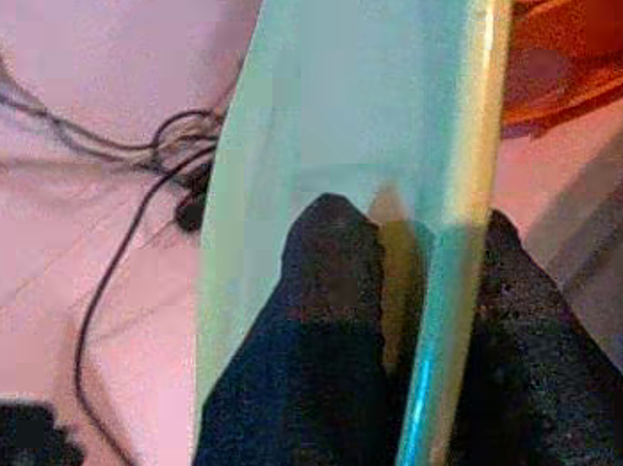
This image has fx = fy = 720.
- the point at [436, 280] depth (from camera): 0.066 metres
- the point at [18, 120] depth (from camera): 0.761 metres
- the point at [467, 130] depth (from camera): 0.067 metres
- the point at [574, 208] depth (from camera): 0.301 metres
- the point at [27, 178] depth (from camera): 0.769 metres
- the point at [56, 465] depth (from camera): 0.255 metres
